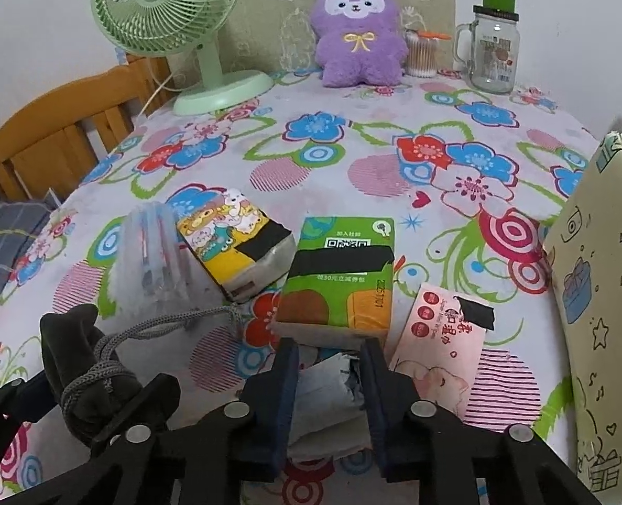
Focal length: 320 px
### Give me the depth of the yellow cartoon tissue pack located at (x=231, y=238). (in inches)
7.3 inches

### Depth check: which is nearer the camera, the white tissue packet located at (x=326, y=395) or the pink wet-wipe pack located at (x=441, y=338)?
the white tissue packet

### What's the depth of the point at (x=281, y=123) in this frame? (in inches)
14.1 inches

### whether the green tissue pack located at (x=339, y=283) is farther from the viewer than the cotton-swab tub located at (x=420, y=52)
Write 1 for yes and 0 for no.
0

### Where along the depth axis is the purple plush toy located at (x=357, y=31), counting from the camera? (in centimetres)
38.6 centimetres

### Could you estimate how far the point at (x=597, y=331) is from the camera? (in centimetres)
9.6 centimetres

